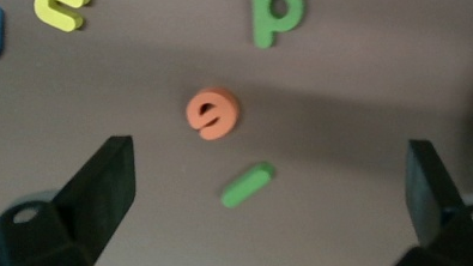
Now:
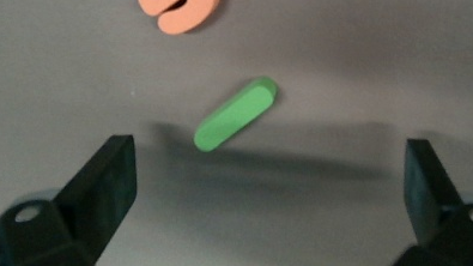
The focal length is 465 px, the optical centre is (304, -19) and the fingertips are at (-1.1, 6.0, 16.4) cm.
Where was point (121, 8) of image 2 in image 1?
[175, 124]
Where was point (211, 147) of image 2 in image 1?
[232, 205]
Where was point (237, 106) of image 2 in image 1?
[249, 180]
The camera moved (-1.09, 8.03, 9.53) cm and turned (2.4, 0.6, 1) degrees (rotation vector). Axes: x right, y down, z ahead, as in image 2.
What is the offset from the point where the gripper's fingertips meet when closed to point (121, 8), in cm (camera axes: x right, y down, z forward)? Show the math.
Same point in image 1: (175, 124)
Lens distortion: small
Without the rotation = (175, 124) rotated by (-2.4, -0.6, -1) degrees = (171, 148)
Parallax in y = 148 - 8 = 140 px
Pixels from centre = 148 - (-19) = 167 px
Depth = (focal length · move down - pixels from centre · move ahead) / parallax = (465 · 8.03 - 167 · 9.53) / 140 = (3733.95 - 1591.51) / 140 = 2142.44 / 140 = 15.3 cm
Right of the camera = (x - centre x) · depth / focal length = (121 - 304) · 15.3 / 465 = -6.0 cm
Down from the camera = (y - centre y) · depth / focal length = (8 - (-19)) · 15.3 / 465 = 0.9 cm
From the fingertips = (right, down, depth) - fingertips = (-6.0, 0.9, 15.3) - (-1.1, 6.0, 16.4) = (-4.9, -5.1, -1.1) cm
Would the fingertips close on that exact spot? no
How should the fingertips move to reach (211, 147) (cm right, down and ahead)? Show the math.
Same point in image 1: (232, 205)
Lens distortion: small
Without the rotation = (232, 205) rotated by (-2.4, -0.6, -1) degrees = (230, 231)
Parallax in y = 231 - 147 = 84 px
Pixels from centre = 231 - (-19) = 250 px
Depth = (focal length · move down - pixels from centre · move ahead) / parallax = (465 · 8.03 - 250 · 9.53) / 84 = (3733.95 - 2382.5) / 84 = 1351.45 / 84 = 16.1 cm
Right of the camera = (x - centre x) · depth / focal length = (211 - 304) · 16.1 / 465 = -3.2 cm
Down from the camera = (y - centre y) · depth / focal length = (147 - (-19)) · 16.1 / 465 = 5.7 cm
From the fingertips = (right, down, depth) - fingertips = (-3.2, 5.7, 16.1) - (-1.1, 6.0, 16.4) = (-2.1, -0.3, -0.3) cm
Would the fingertips close on that exact spot? maybe
